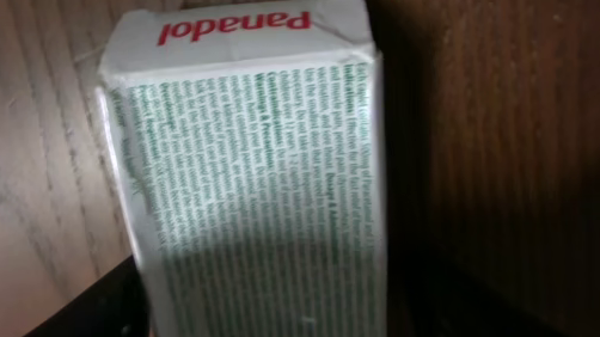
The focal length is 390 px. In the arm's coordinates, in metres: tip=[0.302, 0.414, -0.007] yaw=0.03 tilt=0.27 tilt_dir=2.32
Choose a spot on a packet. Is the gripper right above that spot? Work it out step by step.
Packet: at (240, 92)
Spot straight below the gripper: (271, 281)
Gap right in the image ≈ -0.003 m
Gap up in the image ≈ 0.048 m
Image right, in the arm's axes = (cos(yaw), sin(yaw)) = (cos(0.03), sin(0.03)) = (1.000, 0.030)
Image up, in the arm's axes = (-sin(yaw), cos(yaw)) = (-0.030, 1.000)
Move = gap right × image right + gap up × image up = -0.003 × (1.000, 0.030) + 0.048 × (-0.030, 1.000) = (-0.004, 0.048) m
Goal = tip + move = (0.302, 0.414) + (-0.004, 0.048) = (0.298, 0.462) m
Distance to move = √((-0.004)² + 0.048²) = 0.048 m
Lined up (within 0.02 m)? 0.048 ≥ 0.02, so no
